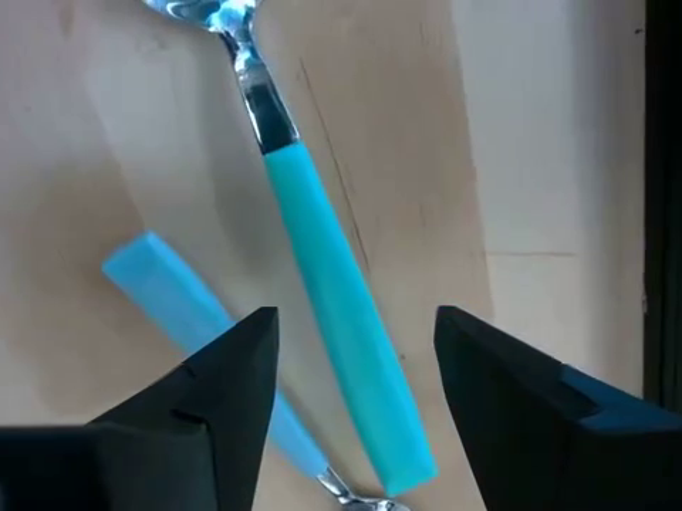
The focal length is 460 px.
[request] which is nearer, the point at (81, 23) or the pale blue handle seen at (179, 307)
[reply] point at (81, 23)
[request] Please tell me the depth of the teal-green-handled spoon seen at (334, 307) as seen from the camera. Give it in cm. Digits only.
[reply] 12.6
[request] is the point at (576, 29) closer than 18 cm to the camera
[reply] yes
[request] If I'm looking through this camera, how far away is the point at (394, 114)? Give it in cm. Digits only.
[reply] 12.3
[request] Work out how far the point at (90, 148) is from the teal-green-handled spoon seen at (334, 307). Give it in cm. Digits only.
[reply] 7.3
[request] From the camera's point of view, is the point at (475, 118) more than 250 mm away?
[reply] no
